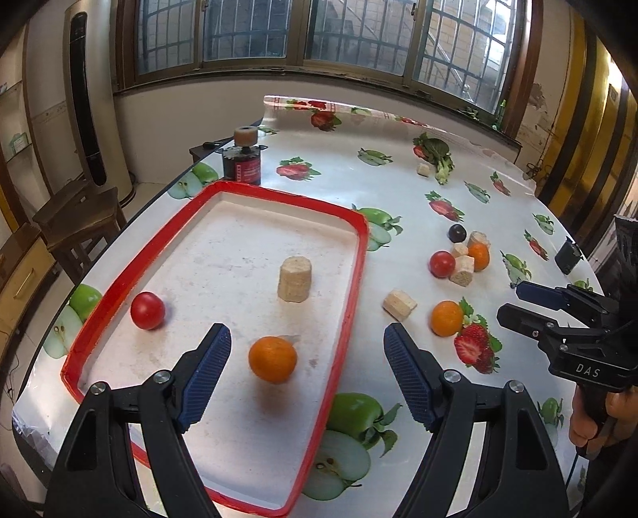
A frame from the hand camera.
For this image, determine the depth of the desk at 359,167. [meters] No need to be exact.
0.44
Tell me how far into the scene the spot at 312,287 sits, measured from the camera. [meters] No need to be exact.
0.24
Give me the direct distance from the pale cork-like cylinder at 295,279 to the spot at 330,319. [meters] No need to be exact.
0.05
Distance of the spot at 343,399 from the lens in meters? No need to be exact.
0.17
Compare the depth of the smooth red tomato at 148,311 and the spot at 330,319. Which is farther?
spot at 330,319
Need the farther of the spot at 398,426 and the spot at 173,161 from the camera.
spot at 173,161
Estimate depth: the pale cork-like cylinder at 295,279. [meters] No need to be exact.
0.20
